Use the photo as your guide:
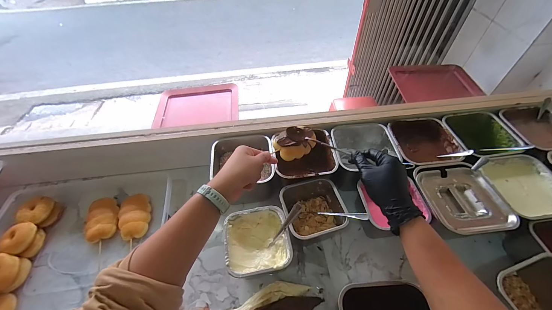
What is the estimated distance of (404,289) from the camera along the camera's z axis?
1.288 feet

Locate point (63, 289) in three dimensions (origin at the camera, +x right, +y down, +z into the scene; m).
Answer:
(-0.421, 0.267, 0.469)

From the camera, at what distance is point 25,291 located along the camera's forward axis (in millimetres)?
471

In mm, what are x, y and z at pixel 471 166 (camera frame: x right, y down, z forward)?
(405, 24, 490)

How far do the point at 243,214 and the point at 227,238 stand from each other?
0.057 meters

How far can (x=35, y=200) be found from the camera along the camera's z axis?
1.774ft

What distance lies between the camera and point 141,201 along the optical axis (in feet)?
1.844

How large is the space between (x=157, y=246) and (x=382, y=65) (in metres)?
1.639

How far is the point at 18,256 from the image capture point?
490mm

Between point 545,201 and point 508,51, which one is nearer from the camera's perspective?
point 545,201

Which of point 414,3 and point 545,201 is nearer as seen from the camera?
point 545,201

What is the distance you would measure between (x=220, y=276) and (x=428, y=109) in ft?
2.074

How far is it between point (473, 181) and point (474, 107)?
0.243m

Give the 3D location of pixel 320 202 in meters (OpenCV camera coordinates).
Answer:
(0.101, 0.110, 0.546)

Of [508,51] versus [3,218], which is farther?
[508,51]

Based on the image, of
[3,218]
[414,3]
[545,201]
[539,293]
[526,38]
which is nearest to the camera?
[539,293]

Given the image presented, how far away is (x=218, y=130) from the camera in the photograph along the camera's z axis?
1.878ft

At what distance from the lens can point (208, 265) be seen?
0.494 metres

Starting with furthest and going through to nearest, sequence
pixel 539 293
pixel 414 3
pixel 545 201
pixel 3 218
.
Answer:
1. pixel 414 3
2. pixel 3 218
3. pixel 545 201
4. pixel 539 293

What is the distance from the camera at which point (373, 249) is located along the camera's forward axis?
1.643 feet

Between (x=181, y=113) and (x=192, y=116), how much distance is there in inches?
2.08

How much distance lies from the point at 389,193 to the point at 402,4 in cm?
138.0

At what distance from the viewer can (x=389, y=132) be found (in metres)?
0.561
